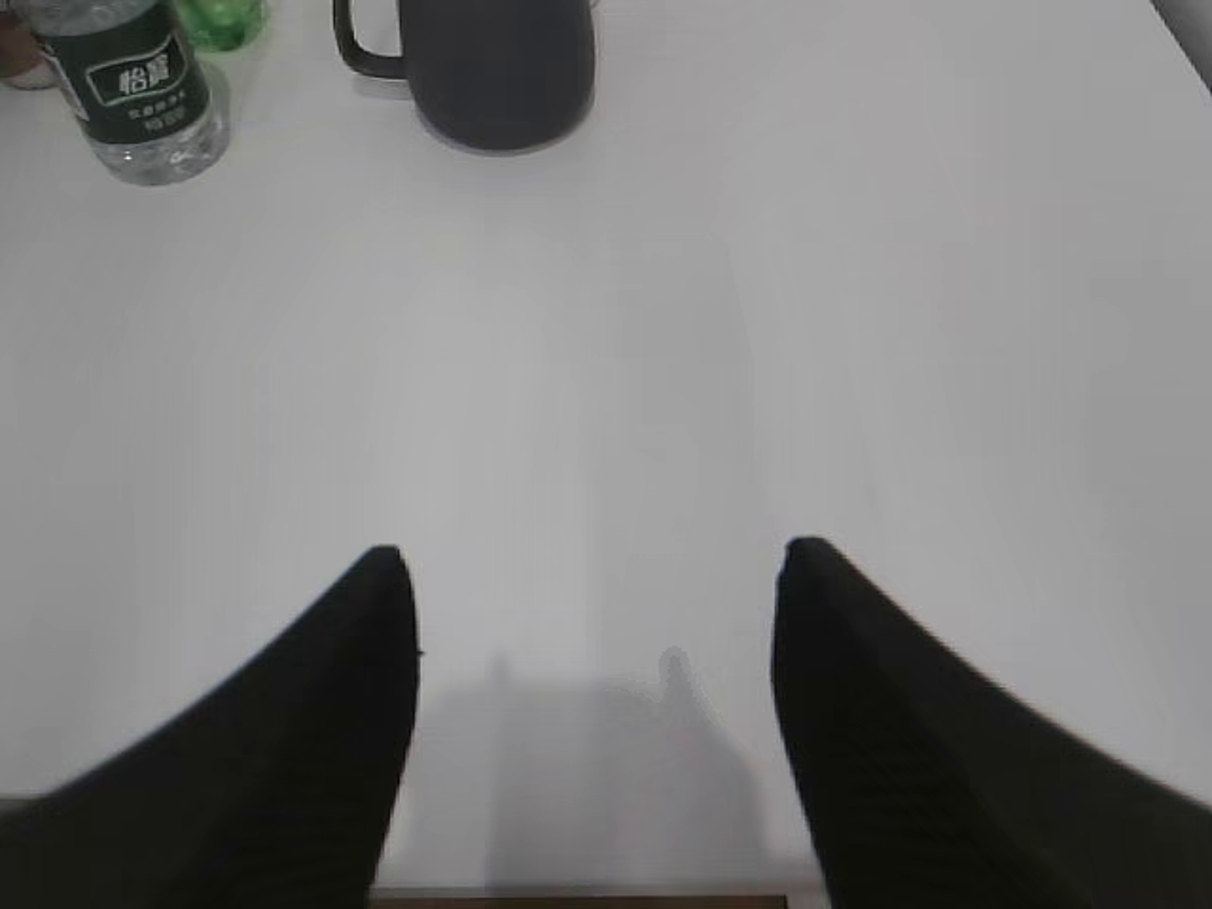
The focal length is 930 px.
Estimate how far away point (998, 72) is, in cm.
45.2
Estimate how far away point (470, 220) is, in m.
0.404
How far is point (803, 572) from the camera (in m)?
0.109
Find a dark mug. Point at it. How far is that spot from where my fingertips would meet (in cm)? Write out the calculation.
Where the fingertips would meet: at (601, 614), depth ≈ 12.1 cm
Dark mug: at (499, 71), depth ≈ 39.1 cm
Forward = object depth − fingertip depth = 39.1 − 12.1 = 27.0 cm
Right of the fingertips ≈ -4.5 cm
Down from the fingertips ≈ -17.2 cm
Straight-line distance = √(forward² + right² + down²) = √(27.0² + (-4.5)² + (-17.2)²) = 32.3 cm
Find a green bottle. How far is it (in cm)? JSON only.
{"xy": [216, 27], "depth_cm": 47.2}
